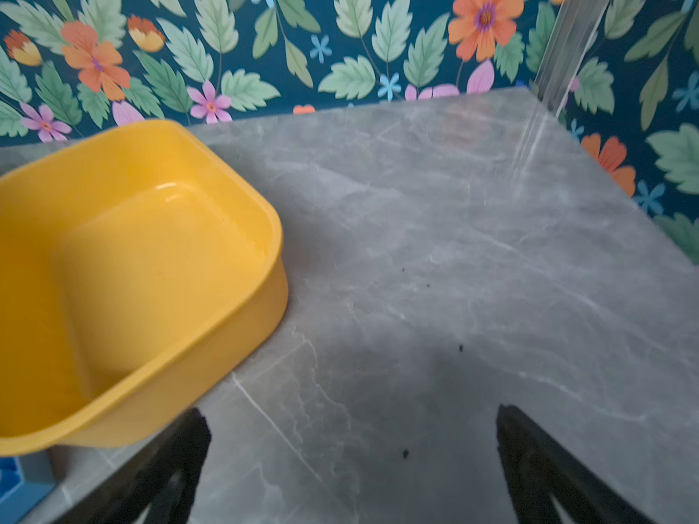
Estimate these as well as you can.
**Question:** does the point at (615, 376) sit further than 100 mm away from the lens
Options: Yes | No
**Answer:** Yes

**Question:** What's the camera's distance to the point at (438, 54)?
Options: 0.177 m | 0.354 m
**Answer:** 0.354 m

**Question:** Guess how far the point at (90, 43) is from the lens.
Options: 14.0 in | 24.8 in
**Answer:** 14.0 in

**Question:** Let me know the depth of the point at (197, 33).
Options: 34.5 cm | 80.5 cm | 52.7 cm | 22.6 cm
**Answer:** 34.5 cm

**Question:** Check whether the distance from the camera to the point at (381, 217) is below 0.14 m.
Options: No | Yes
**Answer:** No

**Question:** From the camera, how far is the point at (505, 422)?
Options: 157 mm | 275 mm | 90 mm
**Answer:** 90 mm

